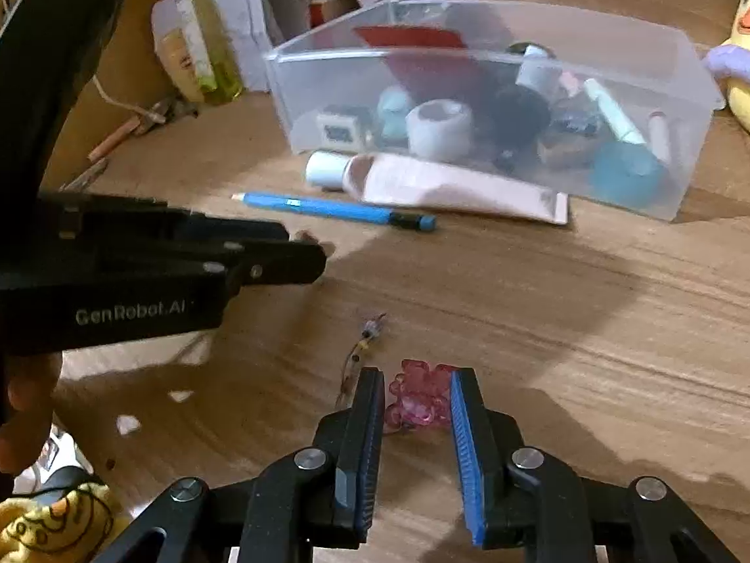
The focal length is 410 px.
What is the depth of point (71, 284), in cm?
7.0
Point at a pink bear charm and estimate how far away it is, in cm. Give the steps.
Position in the image: (417, 395)
Opposite edges: (416, 428), (422, 360)
Apparent span = sqrt((422 - 416)**2 + (428 - 360)**2) = 68 px
Real span ~ 2.2 cm
Distance from the camera = focal length * real span / apparent span = 410 * 2.2 / 68 = 13.3 cm
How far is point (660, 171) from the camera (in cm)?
16.5
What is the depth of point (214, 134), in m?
0.336
